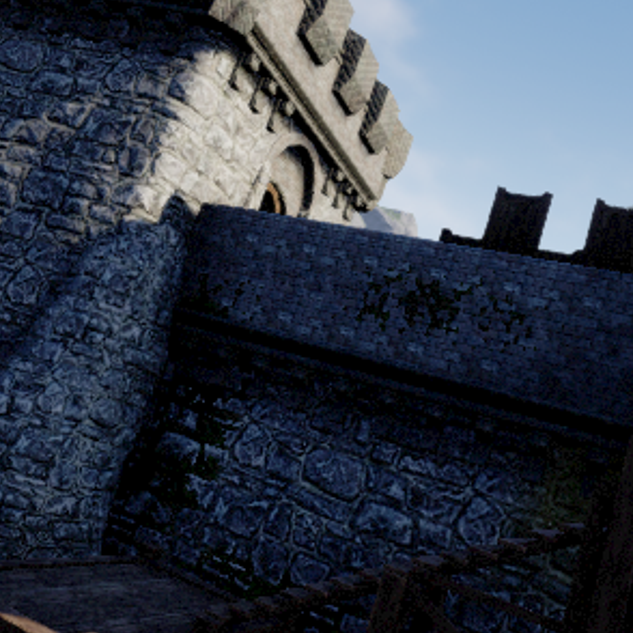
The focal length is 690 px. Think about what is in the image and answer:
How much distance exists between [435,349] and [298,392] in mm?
3133

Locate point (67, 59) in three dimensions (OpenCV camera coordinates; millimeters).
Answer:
(-5395, -5842, 16783)

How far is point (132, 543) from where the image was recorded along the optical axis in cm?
1531

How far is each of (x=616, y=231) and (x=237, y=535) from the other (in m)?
9.36

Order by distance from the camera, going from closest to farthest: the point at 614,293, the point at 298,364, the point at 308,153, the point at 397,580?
the point at 397,580 → the point at 614,293 → the point at 298,364 → the point at 308,153

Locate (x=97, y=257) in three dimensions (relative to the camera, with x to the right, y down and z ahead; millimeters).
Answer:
(-4155, -1217, 14887)

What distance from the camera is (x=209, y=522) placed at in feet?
47.6

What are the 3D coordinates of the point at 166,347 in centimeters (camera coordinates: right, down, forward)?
(-308, 64, 1610)

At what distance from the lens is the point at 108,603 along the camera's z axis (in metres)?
10.5

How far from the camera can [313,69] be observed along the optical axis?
18233mm

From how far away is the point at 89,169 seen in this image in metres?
15.8

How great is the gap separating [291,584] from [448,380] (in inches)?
188

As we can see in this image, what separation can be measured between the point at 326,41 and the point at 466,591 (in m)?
14.0

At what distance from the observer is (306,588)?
9.38 m

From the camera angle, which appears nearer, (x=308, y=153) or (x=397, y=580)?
(x=397, y=580)

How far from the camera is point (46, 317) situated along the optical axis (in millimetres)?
14888

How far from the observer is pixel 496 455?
1189 cm

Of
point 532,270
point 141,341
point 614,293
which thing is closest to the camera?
point 614,293

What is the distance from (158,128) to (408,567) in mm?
10610

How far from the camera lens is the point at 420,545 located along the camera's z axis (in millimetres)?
12160

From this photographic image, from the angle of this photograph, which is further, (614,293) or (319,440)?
(319,440)

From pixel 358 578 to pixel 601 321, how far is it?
18.5 ft
